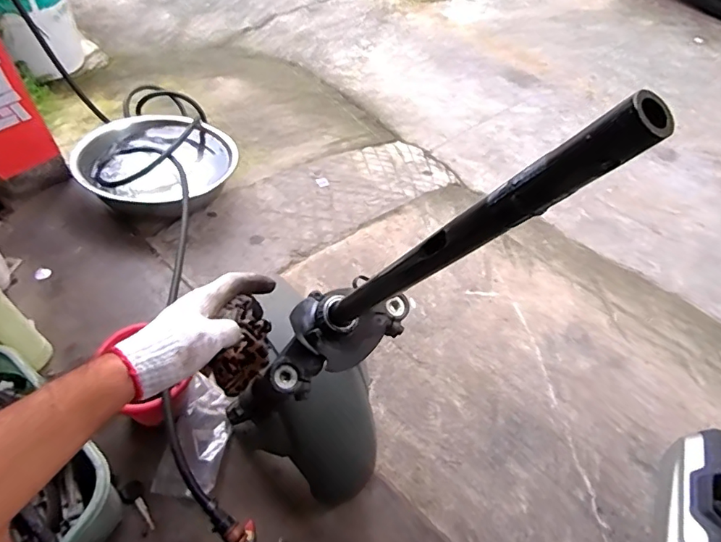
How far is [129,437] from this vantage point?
2.743 feet

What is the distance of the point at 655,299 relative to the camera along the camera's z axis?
142.0 centimetres

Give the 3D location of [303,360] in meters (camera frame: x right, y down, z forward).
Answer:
(-0.061, 0.096, 0.522)

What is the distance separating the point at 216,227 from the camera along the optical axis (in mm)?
1180

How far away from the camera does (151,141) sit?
1.29 metres

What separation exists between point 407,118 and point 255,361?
1.59m

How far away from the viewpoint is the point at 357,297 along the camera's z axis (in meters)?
0.47

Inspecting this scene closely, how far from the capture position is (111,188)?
115.8cm

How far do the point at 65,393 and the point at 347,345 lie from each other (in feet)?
0.88

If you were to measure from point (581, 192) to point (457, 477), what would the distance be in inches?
45.06

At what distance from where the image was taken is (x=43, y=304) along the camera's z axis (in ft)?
3.31

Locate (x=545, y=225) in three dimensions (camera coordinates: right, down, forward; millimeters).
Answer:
(581, -142, 1525)

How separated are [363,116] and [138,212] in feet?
3.25

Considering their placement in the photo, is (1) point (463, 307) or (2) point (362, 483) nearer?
(2) point (362, 483)

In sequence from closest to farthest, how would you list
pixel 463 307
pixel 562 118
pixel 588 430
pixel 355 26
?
pixel 588 430 < pixel 463 307 < pixel 562 118 < pixel 355 26

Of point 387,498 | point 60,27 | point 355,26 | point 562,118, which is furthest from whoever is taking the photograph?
point 355,26

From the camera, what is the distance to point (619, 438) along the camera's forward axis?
0.98m

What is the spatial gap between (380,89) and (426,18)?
857 mm

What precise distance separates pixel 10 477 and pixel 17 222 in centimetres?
101.4

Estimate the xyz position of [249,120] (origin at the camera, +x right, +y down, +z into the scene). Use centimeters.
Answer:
(-37.8, -51.1, 165.1)

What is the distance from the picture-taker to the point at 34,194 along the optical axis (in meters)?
1.18

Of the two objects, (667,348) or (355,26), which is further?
(355,26)

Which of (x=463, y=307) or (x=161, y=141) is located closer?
(x=463, y=307)
